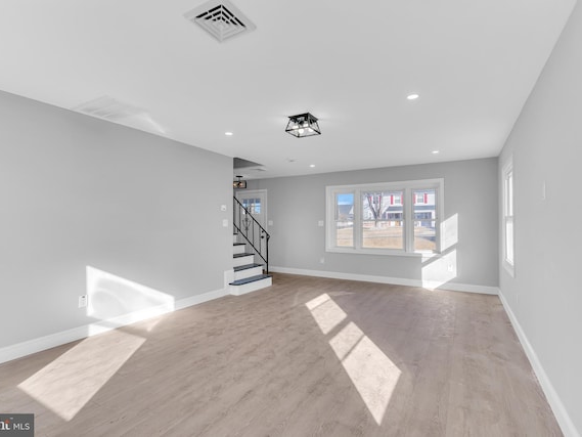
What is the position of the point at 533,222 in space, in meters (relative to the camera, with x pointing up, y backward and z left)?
(-0.04, -2.79, -2.23)

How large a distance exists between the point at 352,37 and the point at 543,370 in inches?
117

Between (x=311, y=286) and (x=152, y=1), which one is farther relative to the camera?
(x=311, y=286)

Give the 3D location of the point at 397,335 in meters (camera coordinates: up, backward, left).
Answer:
(-1.40, -3.64, -1.28)

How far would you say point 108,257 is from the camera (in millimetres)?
3764

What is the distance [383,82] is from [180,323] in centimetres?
371

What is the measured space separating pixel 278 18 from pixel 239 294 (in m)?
4.63

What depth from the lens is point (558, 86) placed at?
2.05 meters

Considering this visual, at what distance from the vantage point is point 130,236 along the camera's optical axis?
4.01 metres

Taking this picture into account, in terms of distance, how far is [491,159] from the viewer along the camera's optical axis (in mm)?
5675

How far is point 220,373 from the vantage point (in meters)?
2.71

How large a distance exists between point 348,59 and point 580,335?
2283 mm

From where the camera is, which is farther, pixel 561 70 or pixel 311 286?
pixel 311 286

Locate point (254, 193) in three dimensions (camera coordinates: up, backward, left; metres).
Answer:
(0.69, -8.58, 1.04)

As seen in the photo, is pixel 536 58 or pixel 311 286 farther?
pixel 311 286

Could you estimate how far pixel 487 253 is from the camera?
5.64 metres

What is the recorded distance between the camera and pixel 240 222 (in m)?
8.79

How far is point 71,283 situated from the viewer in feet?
11.1

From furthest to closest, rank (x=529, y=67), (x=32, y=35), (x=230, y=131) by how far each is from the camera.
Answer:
(x=230, y=131)
(x=529, y=67)
(x=32, y=35)

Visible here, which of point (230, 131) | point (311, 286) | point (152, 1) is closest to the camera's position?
point (152, 1)

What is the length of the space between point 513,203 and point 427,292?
2535 mm

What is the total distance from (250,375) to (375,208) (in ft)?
16.6

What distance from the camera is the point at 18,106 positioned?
9.89ft
